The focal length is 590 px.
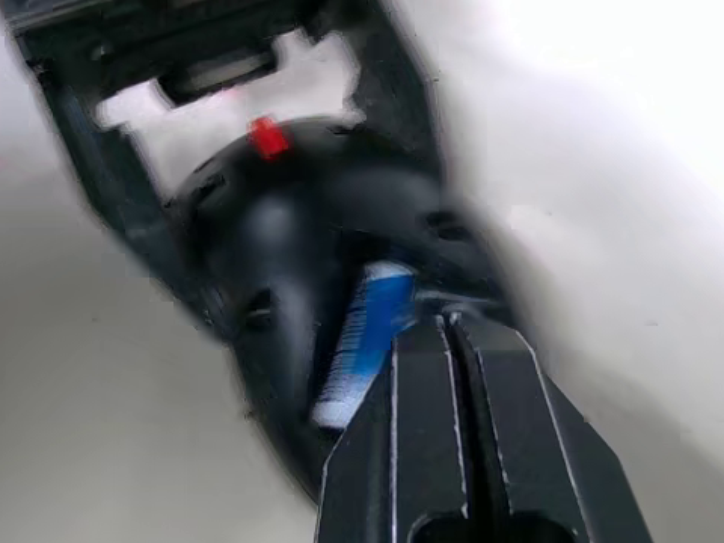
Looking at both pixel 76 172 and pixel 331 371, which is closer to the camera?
pixel 331 371

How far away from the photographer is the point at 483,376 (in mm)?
71

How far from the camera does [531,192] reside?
0.556 feet

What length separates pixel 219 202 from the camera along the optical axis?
0.14m

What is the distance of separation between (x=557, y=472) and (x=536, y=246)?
0.10 metres

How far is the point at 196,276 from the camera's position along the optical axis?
0.436ft

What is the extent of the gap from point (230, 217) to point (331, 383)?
47mm

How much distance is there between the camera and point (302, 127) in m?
0.15

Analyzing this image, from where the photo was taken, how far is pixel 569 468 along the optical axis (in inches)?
2.39

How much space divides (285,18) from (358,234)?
0.08 meters

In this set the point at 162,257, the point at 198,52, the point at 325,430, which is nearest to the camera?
the point at 325,430

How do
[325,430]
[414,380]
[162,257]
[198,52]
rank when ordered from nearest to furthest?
[414,380], [325,430], [162,257], [198,52]

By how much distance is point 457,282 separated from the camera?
0.12m

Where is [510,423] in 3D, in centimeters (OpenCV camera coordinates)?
(1.6, 1.7, 6.5)

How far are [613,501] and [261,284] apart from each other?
0.08m

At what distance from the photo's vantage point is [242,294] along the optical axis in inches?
4.98

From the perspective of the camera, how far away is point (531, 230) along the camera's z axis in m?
0.16

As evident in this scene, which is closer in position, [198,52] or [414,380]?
[414,380]

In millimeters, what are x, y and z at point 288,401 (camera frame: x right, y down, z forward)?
(-14, 25, 114)

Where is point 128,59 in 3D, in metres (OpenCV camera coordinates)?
(-0.057, -0.052, 0.151)

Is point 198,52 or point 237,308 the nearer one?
point 237,308

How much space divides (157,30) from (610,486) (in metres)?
0.14

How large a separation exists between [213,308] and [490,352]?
7.4 cm
